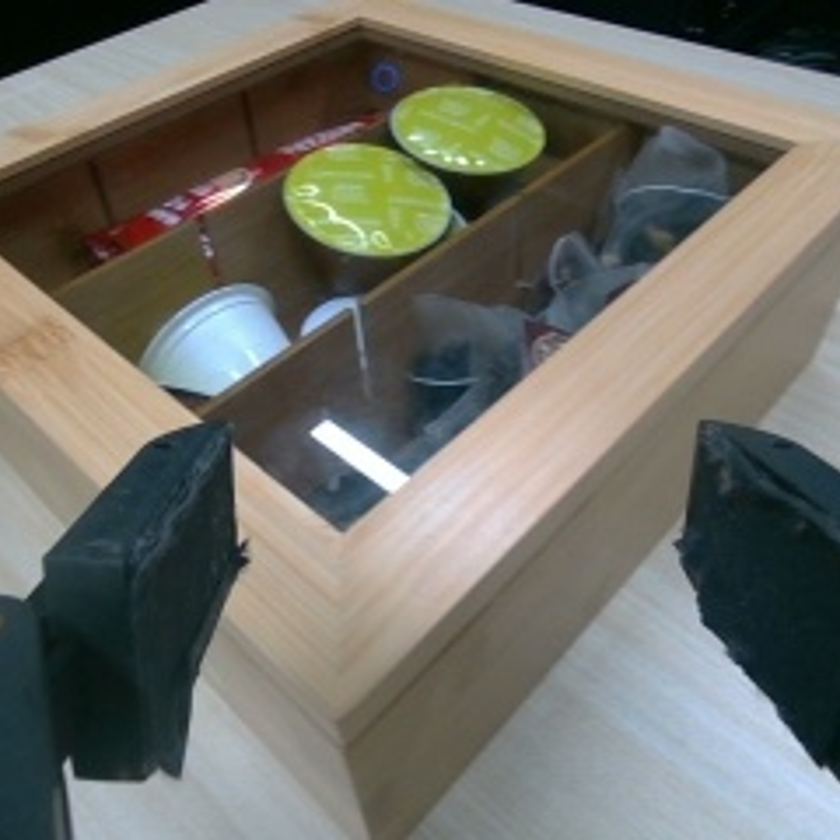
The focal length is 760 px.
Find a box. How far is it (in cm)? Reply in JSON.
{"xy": [407, 610], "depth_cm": 12.3}
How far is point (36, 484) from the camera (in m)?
0.233
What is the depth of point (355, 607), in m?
0.124
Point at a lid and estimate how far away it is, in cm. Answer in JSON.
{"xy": [463, 131], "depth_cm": 26.1}
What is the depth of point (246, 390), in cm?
18.0
